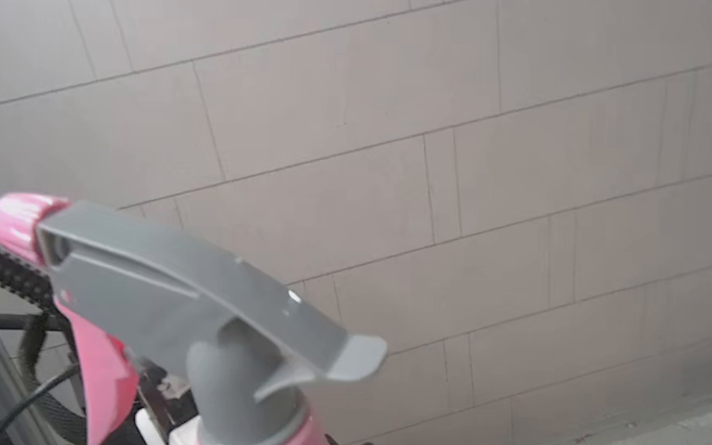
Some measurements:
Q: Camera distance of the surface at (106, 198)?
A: 61.0 centimetres
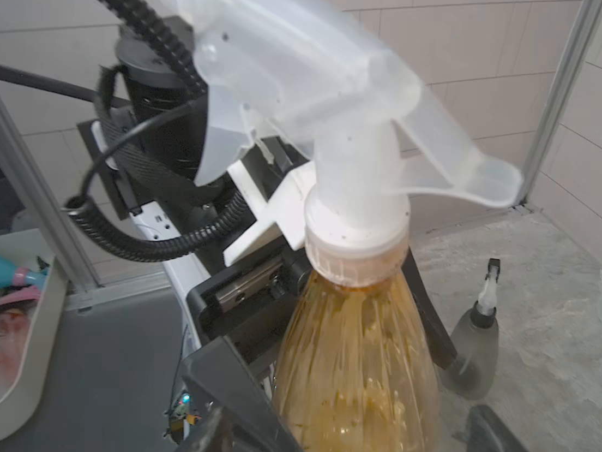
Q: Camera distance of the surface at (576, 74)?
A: 70.4 centimetres
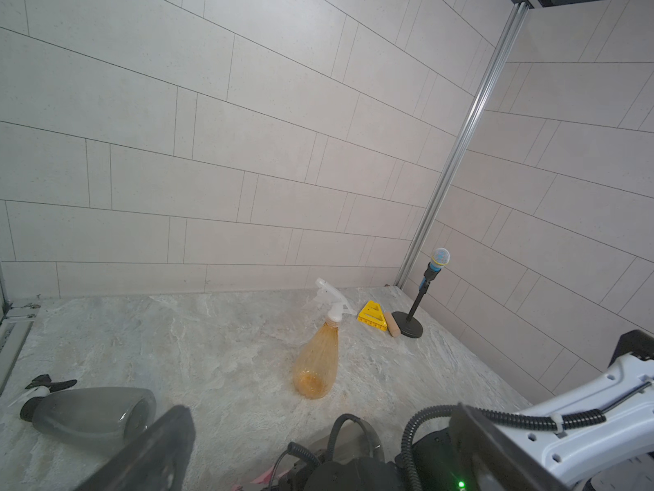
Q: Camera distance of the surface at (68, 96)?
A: 49.8 centimetres
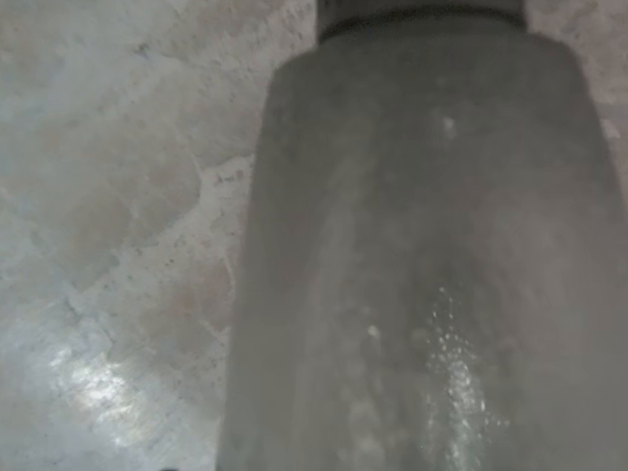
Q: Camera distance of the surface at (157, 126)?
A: 11.0 centimetres
